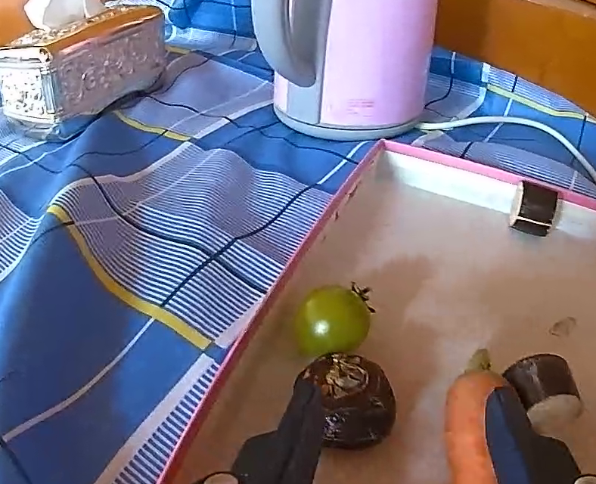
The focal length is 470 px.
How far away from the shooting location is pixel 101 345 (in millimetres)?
208

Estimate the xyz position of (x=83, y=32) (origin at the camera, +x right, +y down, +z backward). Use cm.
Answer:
(-21.6, -19.9, -38.2)

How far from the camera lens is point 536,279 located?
0.252 meters

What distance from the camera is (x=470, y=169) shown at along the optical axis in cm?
30.7

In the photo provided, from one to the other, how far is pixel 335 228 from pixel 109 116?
297 mm

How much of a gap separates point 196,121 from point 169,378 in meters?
0.282

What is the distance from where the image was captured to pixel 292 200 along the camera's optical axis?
0.312 m

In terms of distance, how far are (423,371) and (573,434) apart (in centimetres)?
7.7

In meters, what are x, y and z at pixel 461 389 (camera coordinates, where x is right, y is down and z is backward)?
(0.062, 0.057, -0.164)

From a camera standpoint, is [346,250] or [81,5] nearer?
[346,250]

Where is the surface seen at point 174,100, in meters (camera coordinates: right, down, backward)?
(-0.134, -0.146, -0.462)

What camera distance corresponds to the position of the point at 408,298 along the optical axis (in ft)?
0.779

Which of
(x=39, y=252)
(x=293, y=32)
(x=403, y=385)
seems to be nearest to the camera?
(x=403, y=385)

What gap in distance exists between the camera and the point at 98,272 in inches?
9.70

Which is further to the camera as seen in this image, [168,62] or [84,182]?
[168,62]

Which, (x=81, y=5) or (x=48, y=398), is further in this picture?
(x=81, y=5)

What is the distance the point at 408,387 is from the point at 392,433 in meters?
0.025

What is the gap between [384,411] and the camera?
16.4cm

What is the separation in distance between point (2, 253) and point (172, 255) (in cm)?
13.0

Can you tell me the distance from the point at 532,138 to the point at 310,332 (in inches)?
13.85

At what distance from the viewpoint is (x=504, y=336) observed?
8.53 inches

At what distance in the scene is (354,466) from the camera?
0.163 meters

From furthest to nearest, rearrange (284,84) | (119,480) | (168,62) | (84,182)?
(168,62) → (284,84) → (84,182) → (119,480)
